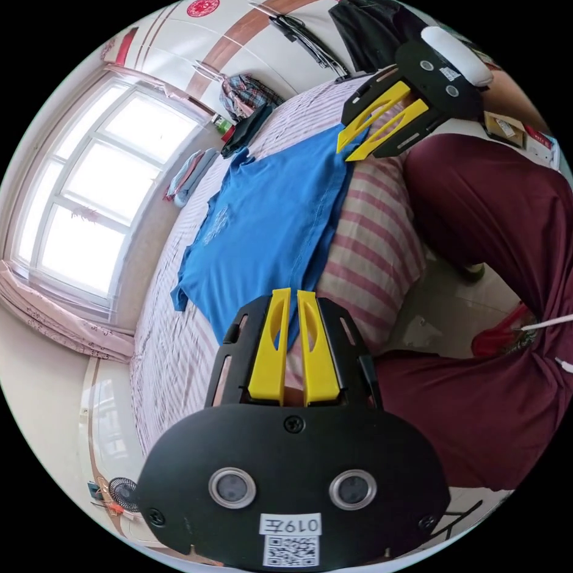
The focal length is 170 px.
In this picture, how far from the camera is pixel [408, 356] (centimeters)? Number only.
24.1
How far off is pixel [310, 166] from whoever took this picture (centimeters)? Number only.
36.2
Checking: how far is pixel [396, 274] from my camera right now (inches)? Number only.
11.9
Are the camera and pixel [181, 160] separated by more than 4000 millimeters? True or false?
false
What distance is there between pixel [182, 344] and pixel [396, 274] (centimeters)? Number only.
77.0
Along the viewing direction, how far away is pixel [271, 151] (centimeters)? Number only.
61.9
